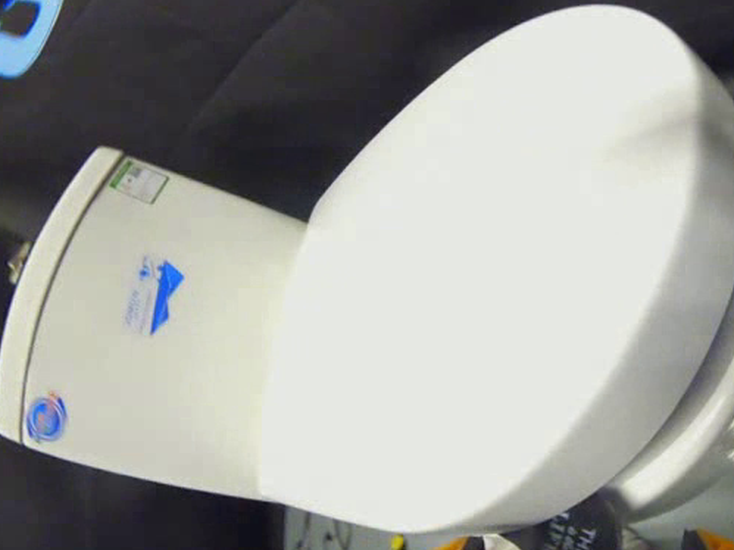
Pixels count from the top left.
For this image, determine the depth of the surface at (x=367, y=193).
0.305 meters
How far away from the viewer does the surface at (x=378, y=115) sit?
0.720 meters
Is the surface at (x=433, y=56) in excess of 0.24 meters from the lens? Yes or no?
yes
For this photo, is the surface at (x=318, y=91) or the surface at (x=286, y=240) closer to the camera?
the surface at (x=286, y=240)
